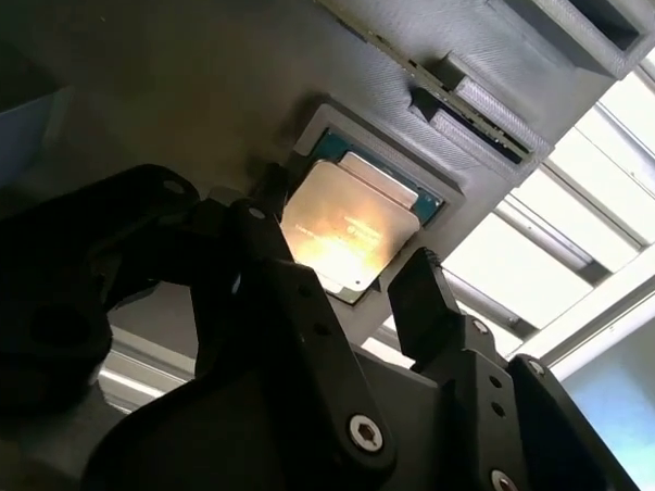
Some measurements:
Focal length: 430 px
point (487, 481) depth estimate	0.064 m
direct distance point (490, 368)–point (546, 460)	0.022 m
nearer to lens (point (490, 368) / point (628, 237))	point (490, 368)
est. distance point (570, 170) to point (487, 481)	0.129 m
